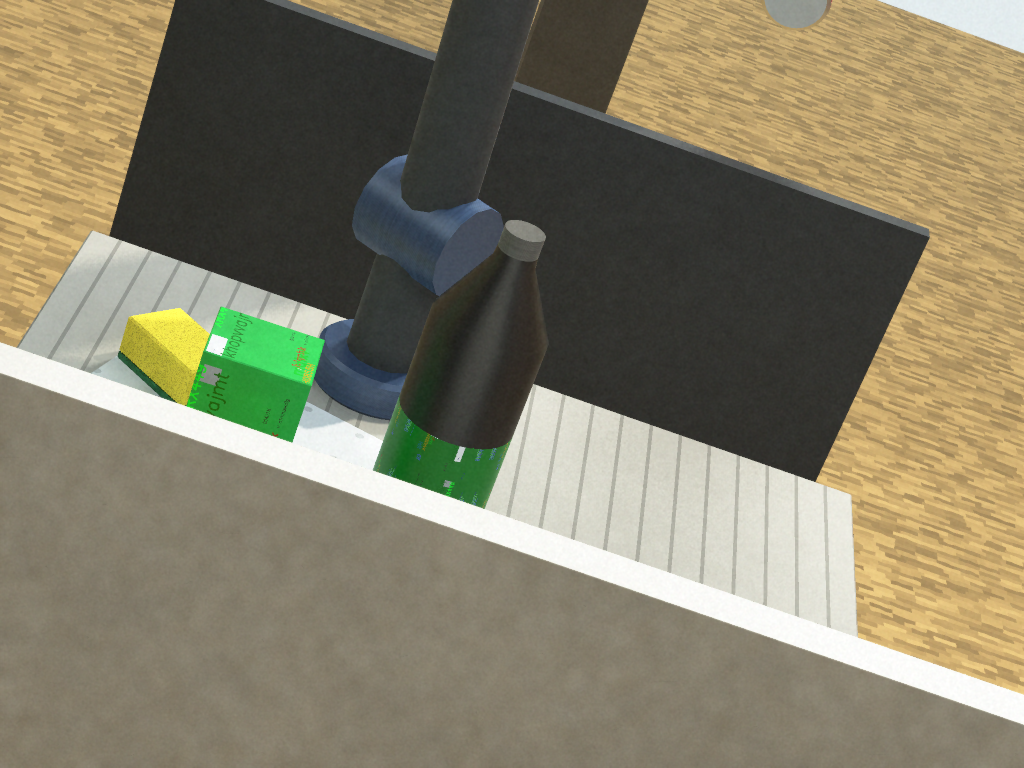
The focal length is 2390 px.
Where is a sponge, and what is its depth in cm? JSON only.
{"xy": [164, 351], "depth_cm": 191.7}
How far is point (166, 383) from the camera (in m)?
1.921
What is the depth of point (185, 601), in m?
0.894
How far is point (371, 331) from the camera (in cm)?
200.1
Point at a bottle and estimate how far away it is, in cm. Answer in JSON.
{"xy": [471, 375], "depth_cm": 167.8}
